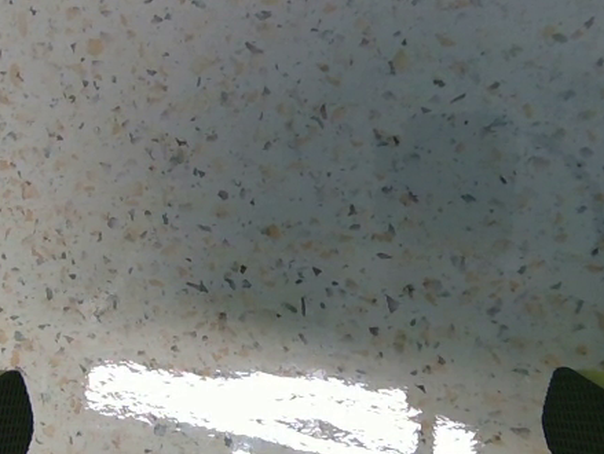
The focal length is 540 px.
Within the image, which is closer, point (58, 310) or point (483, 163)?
point (483, 163)

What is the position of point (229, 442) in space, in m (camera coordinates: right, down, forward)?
(-0.017, 0.051, 0.130)

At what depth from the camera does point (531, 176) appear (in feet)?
0.352

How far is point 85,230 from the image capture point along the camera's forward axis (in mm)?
132

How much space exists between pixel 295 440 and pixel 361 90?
80 mm

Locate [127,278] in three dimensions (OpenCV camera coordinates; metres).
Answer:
(-0.043, 0.013, 0.131)

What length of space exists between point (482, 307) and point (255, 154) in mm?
58

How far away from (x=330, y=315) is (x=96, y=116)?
0.240 ft

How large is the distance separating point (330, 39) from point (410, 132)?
0.086ft

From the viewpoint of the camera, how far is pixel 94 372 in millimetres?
136

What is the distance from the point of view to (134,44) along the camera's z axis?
0.404 ft

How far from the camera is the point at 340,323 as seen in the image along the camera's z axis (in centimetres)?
12.0

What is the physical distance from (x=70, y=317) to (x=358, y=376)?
2.90 inches

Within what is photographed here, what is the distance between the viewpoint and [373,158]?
4.48 inches

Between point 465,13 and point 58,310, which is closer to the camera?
point 465,13

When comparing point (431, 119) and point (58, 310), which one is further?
point (58, 310)

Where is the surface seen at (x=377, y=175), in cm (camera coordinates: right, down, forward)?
(1.6, -1.1, 11.4)

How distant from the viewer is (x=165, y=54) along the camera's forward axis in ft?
0.399

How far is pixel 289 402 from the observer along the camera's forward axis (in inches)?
4.92

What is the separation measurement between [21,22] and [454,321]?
0.125 metres

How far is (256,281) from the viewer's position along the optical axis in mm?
123
